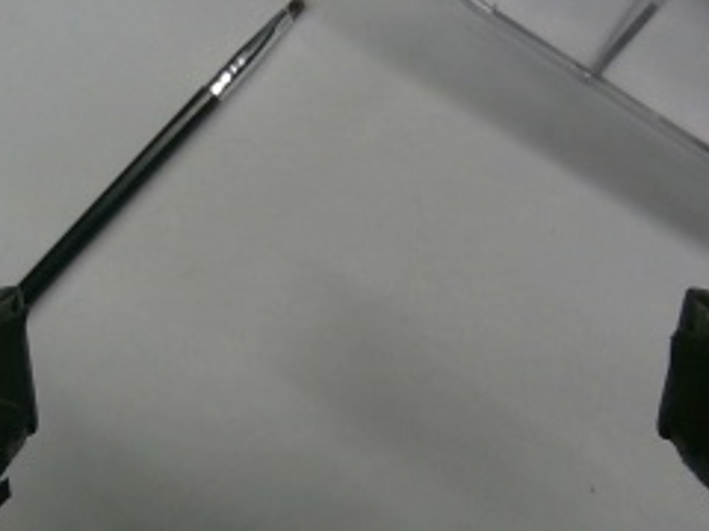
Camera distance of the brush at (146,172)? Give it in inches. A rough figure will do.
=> 6 in
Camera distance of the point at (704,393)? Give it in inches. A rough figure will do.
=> 3 in
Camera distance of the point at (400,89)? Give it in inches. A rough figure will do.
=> 7 in
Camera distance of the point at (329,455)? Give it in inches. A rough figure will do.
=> 6 in
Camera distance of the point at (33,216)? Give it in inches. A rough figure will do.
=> 6 in
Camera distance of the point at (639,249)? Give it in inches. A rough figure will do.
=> 6 in
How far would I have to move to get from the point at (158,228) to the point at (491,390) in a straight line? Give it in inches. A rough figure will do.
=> 3 in
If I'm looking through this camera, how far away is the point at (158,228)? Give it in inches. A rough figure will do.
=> 6 in
